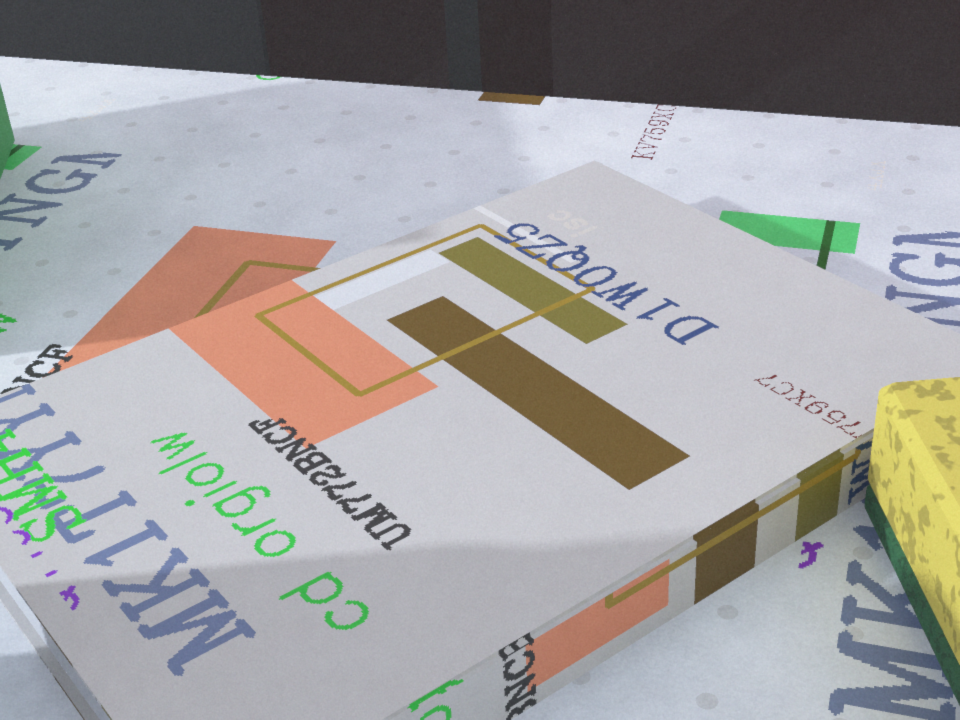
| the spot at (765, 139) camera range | 17in |
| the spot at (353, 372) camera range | 12in |
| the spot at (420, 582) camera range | 10in |
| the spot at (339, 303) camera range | 13in |
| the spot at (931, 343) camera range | 12in |
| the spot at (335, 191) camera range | 16in |
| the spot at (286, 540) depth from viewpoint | 10in |
